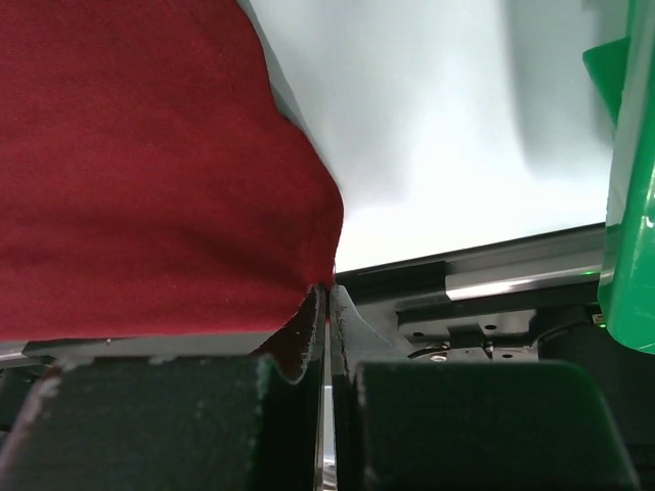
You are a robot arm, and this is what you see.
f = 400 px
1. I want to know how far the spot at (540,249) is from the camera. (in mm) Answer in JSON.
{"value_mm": 186}
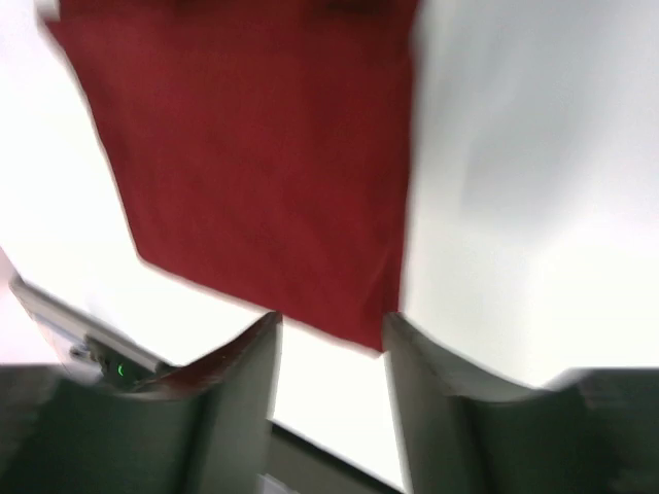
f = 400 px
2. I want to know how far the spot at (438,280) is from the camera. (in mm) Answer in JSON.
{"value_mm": 220}
